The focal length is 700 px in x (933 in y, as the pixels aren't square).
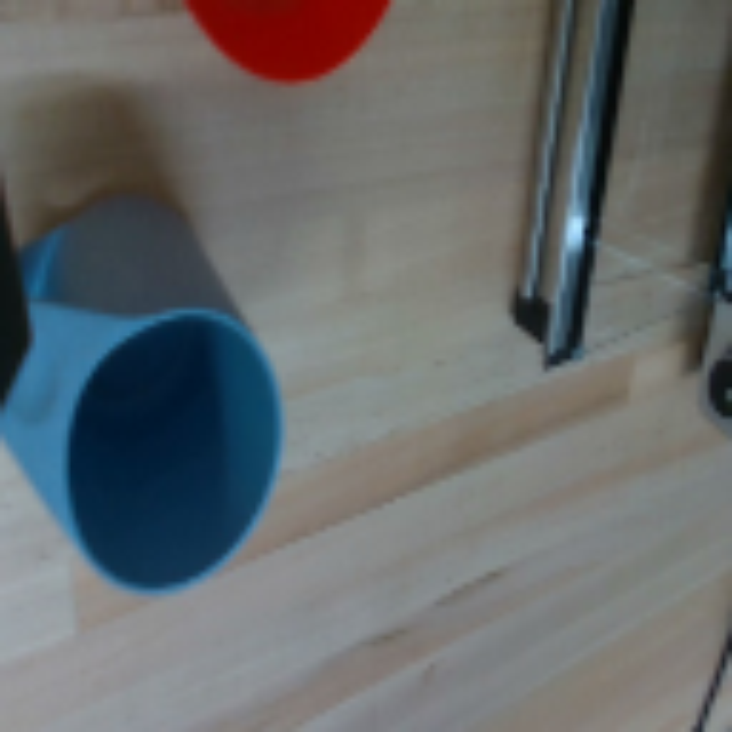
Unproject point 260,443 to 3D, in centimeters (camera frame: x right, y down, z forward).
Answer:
(-4.5, 2.5, 29.5)

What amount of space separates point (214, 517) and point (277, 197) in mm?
126

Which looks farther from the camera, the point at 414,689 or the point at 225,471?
the point at 414,689

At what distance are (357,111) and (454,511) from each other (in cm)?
22.1

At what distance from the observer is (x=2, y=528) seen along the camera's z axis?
0.340 metres

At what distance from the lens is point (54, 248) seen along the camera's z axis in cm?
29.8

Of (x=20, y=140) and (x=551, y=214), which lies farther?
(x=551, y=214)

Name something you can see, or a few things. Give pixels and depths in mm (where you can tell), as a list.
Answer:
- blue cup (145, 431): 340 mm
- handle (580, 180): 393 mm
- red bowl (288, 25)

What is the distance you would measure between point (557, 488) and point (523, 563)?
5.0 centimetres

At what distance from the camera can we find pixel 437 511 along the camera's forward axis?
474 millimetres

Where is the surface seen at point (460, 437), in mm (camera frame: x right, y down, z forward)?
(61, 36, 464)

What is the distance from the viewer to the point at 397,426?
43.5 centimetres

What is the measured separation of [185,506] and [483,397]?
0.224 metres

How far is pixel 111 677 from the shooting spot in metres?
0.392

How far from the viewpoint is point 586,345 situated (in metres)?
0.488

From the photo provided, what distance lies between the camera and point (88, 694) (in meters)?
0.389

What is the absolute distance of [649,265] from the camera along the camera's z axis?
1.626ft

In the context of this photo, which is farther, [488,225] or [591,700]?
[591,700]
